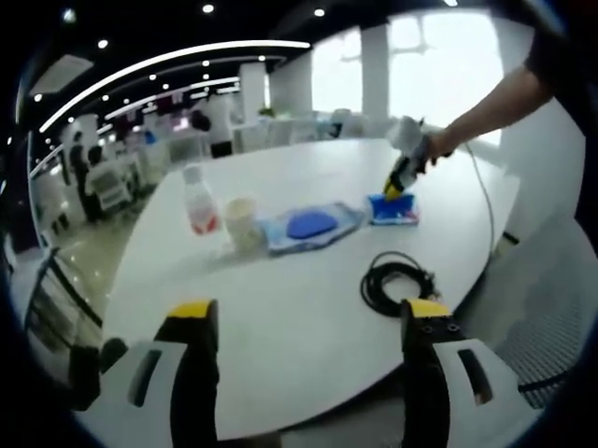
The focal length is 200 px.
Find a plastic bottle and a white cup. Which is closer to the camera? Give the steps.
Plastic bottle: pixel (202, 210), depth ≈ 28.6 cm
White cup: pixel (244, 229), depth ≈ 33.0 cm
Comparison: 28.6 < 33.0
Answer: plastic bottle
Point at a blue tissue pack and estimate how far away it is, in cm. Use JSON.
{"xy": [397, 212], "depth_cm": 43.1}
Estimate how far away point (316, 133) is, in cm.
271.8
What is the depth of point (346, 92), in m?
3.24
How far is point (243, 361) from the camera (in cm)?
18.5
